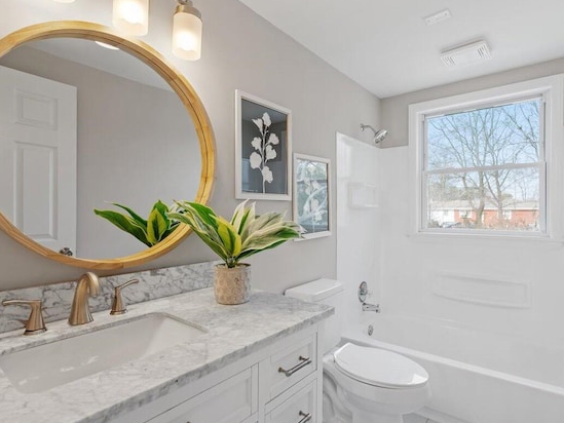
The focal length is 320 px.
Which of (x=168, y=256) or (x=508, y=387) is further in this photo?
(x=508, y=387)

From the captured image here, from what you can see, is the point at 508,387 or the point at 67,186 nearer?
the point at 67,186

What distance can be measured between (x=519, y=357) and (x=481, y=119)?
190 centimetres

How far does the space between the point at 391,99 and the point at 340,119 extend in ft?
3.00

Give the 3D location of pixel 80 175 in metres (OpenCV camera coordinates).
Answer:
(-0.67, -0.12, 1.10)

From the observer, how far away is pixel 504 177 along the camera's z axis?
8.44 ft

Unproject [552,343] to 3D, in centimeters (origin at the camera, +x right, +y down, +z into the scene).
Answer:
(196, 96, 227)

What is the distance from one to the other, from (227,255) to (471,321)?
2341mm

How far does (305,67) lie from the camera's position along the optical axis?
2.14 metres

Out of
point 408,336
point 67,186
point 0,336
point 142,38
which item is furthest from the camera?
point 408,336

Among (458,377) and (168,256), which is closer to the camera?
(168,256)

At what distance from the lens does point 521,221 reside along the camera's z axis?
8.16 ft

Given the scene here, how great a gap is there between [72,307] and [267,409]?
66 centimetres

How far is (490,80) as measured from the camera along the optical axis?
2.53 m

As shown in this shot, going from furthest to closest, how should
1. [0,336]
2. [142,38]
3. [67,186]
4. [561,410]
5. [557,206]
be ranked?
[557,206] > [561,410] > [142,38] > [67,186] > [0,336]

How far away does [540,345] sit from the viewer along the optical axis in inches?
88.6

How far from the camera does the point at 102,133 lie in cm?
116

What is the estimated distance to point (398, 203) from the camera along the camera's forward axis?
118 inches

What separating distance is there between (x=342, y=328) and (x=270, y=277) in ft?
2.64

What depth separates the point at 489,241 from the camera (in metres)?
2.54

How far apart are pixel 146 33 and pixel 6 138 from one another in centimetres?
59

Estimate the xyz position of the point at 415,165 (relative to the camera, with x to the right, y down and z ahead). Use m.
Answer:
(1.23, -0.42, 2.91)

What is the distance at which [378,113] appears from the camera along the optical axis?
10.2 ft
